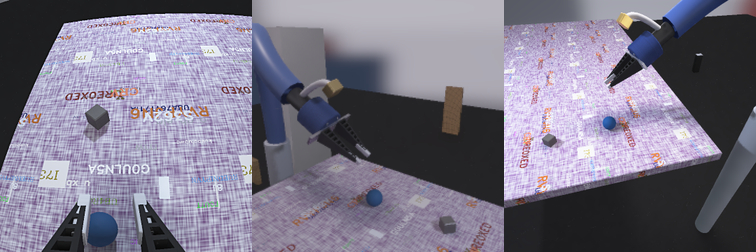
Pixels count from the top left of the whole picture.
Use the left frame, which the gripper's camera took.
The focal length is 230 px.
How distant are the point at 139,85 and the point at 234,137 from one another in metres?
0.19

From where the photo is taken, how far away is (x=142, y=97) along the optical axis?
0.38 metres

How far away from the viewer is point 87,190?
28.4 cm

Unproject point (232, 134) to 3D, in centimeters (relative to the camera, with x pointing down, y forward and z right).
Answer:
(1.3, 31.7, 16.1)

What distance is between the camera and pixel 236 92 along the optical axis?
0.37 meters

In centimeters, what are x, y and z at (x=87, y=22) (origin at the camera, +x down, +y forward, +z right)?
(-30.0, 59.9, -10.8)

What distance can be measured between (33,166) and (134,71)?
252mm

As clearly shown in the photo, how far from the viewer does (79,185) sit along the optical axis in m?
0.29

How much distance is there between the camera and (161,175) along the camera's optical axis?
0.29m

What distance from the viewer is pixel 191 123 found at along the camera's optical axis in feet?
1.11

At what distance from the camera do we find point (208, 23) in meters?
0.54

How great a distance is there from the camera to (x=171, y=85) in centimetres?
39.5

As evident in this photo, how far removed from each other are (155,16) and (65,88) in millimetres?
349

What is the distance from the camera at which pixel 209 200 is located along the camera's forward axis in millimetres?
260

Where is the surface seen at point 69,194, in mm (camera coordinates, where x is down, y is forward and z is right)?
(91, 281, -73)
